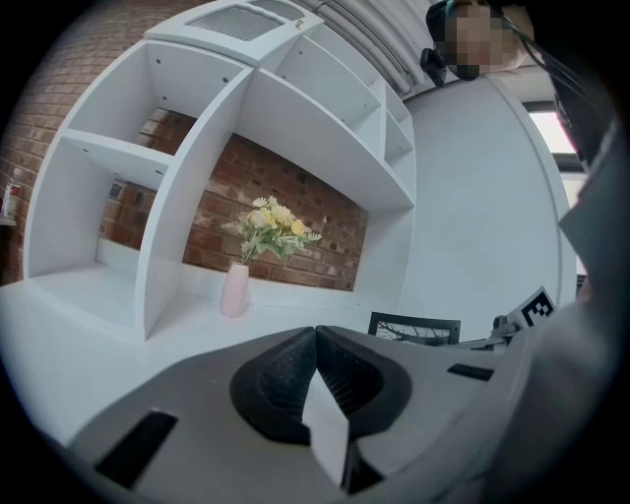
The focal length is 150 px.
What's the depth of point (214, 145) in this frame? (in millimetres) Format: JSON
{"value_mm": 240}
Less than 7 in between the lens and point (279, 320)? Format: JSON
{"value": false}
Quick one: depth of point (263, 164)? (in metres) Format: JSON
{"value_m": 0.488}
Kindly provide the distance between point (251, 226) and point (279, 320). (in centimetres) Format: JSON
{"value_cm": 24.8}
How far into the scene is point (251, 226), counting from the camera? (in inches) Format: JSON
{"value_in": 13.6}
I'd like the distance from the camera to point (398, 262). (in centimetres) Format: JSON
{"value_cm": 54.8}
